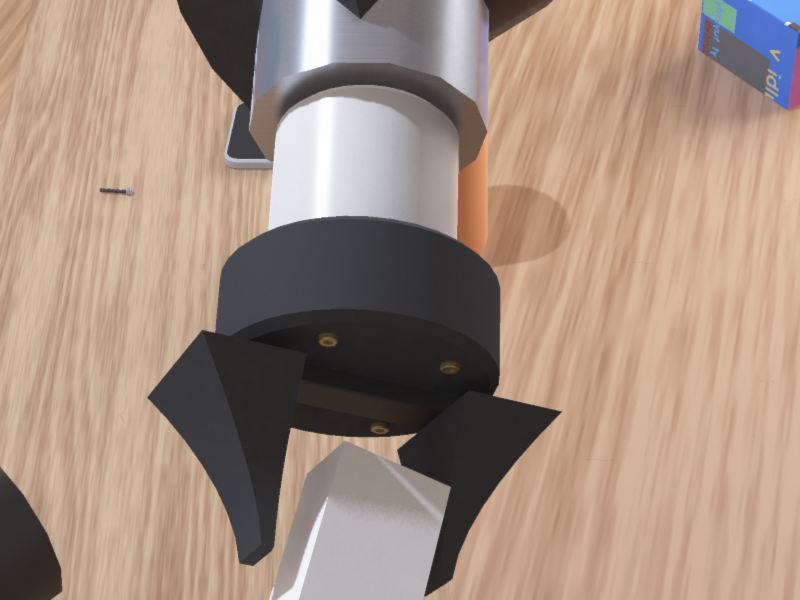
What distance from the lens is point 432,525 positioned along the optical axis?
436mm

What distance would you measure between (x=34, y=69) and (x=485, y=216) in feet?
1.276

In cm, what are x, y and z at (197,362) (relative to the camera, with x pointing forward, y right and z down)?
(42.8, -5.0, 1.5)

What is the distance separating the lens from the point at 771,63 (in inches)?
47.12

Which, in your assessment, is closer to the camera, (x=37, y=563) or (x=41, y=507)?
(x=37, y=563)

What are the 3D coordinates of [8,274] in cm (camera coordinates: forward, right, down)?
(109.8, -24.8, -1.6)

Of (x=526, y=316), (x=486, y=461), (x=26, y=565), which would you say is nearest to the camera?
(x=486, y=461)

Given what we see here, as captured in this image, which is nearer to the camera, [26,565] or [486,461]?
[486,461]

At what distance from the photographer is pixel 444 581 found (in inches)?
17.24

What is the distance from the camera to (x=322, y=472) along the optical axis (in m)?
0.442

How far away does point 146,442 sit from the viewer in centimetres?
98.4

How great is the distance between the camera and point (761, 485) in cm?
94.5

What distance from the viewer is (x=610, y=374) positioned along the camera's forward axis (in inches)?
39.89

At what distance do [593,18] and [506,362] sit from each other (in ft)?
1.246

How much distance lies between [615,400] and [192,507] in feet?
0.817

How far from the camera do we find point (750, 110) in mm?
1205

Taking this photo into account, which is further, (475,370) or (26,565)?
(26,565)

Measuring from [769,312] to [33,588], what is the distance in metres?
0.502

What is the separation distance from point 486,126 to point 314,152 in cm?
5.6

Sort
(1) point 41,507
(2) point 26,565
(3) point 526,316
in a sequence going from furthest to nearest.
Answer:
1. (3) point 526,316
2. (1) point 41,507
3. (2) point 26,565

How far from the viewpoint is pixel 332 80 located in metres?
0.475

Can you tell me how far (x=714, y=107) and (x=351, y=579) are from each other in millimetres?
846

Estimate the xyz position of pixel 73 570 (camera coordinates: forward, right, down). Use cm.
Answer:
(91.5, -17.2, 14.3)
